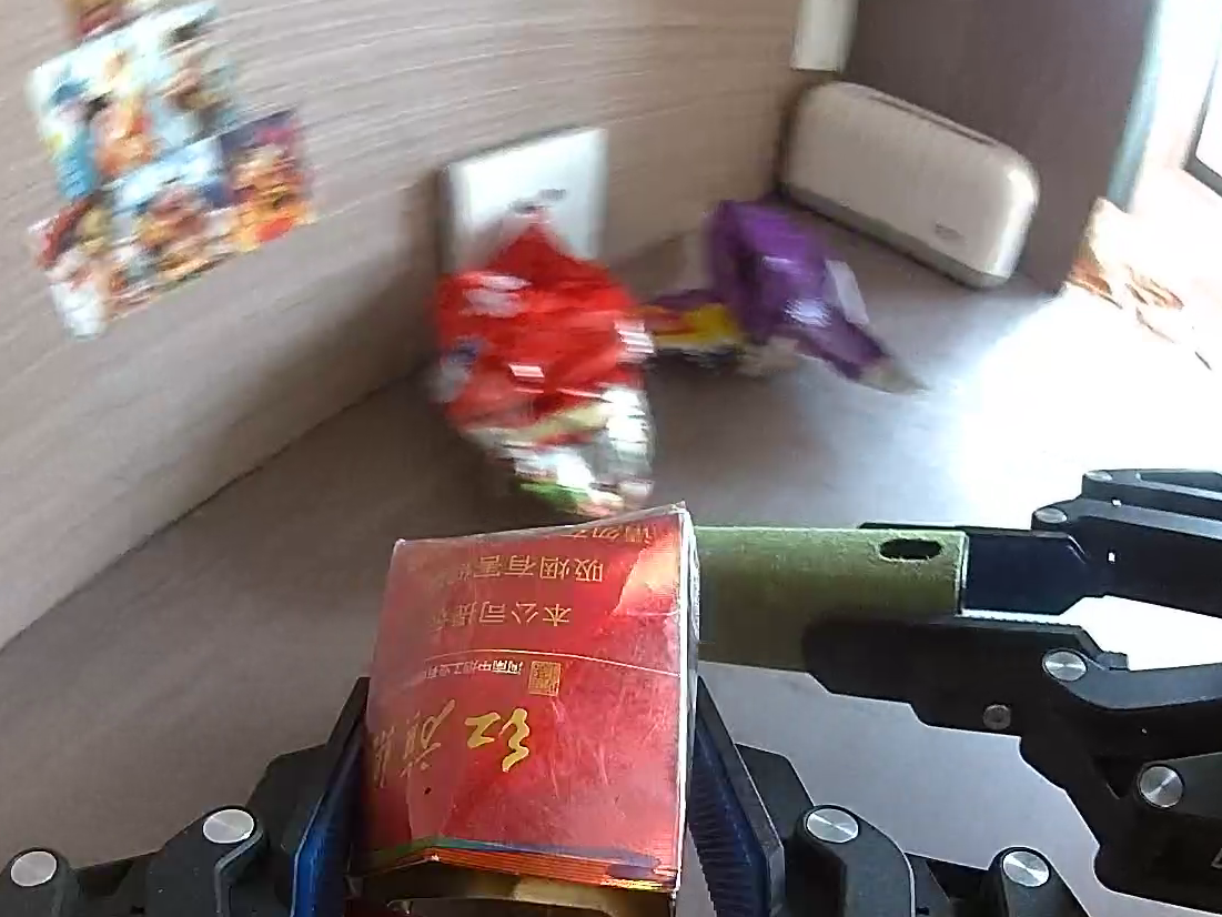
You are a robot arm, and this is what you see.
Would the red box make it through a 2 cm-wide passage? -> Nope.
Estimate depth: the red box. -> 8.4 cm.
